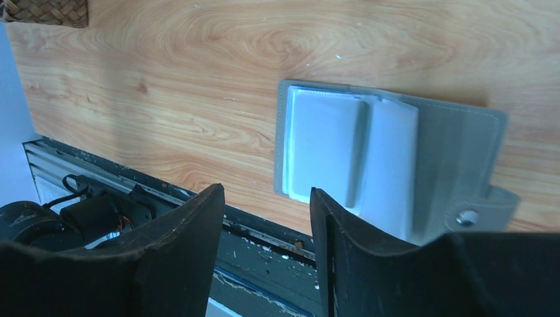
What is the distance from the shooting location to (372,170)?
0.203m

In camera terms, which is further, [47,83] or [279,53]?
[47,83]

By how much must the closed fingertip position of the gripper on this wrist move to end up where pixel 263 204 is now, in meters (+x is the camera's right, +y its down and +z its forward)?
(-0.008, 0.030, 0.138)

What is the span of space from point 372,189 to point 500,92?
97 mm

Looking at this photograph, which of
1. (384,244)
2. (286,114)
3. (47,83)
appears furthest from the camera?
(47,83)

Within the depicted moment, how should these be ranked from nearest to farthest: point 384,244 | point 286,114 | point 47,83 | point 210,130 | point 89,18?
point 384,244 → point 286,114 → point 210,130 → point 89,18 → point 47,83

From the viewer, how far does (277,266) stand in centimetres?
30.4

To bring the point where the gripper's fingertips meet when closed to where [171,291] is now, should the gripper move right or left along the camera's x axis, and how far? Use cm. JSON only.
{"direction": "left", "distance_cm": 2.3}

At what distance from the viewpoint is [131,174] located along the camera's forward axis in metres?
0.407

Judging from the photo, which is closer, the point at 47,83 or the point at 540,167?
the point at 540,167

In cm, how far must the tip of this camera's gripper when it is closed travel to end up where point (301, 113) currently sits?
9.4

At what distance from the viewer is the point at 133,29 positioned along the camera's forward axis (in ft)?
1.021

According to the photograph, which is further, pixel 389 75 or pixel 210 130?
pixel 210 130

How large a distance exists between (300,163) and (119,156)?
11.73 inches

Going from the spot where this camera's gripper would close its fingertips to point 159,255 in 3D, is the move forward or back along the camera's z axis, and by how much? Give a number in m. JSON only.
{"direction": "back", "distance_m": 0.081}

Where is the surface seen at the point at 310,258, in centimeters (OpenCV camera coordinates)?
(3.4, 10.3, 28.7)

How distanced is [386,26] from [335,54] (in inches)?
1.51

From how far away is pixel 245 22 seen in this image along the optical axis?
23.8 centimetres

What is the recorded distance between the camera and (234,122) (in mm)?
276

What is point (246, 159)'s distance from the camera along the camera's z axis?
0.281 metres

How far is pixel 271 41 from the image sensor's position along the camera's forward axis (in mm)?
231

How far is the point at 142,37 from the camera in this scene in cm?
30.8

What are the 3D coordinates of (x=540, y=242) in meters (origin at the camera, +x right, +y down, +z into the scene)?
(0.031, 0.010, 0.033)

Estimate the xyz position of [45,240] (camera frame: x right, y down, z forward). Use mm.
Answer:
(-276, 99, 333)

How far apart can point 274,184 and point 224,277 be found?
0.536ft

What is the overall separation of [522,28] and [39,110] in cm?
65.5

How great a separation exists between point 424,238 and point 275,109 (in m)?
0.153
